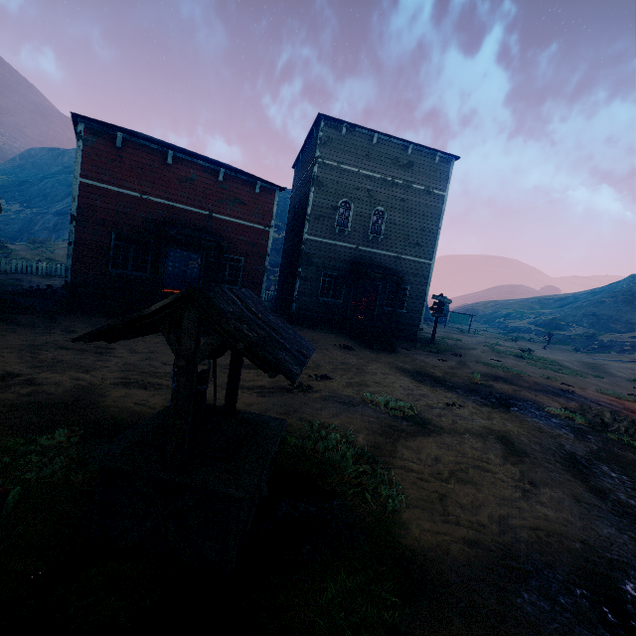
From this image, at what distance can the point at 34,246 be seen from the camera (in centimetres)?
3103

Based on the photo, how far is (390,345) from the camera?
15453 millimetres

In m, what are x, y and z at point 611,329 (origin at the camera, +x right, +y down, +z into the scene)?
(38.70, 1.51, 41.91)

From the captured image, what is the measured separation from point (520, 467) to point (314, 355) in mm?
7272

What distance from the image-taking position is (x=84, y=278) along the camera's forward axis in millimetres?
12273

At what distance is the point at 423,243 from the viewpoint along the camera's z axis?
61.5 feet

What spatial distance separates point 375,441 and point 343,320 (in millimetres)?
12686

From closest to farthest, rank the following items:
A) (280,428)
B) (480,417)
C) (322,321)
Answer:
(280,428) → (480,417) → (322,321)

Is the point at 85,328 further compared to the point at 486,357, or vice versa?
the point at 486,357

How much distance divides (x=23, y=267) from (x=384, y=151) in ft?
77.7

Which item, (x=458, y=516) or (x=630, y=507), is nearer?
(x=458, y=516)

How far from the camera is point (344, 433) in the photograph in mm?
5633

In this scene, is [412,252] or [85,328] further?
[412,252]

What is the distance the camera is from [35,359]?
6.80 m

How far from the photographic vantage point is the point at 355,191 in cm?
1731

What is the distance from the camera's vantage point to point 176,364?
2.51 metres

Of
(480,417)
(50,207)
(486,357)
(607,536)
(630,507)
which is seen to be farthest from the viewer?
(50,207)

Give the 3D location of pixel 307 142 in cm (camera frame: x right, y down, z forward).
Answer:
(-63, -1056, 1914)

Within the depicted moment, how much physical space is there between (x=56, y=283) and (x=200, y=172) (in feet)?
40.9

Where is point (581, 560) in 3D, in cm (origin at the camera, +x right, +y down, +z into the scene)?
(296, 273, 357)

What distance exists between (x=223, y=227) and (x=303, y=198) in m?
5.90

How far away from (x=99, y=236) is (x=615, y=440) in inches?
685

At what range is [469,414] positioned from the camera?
7.72 meters
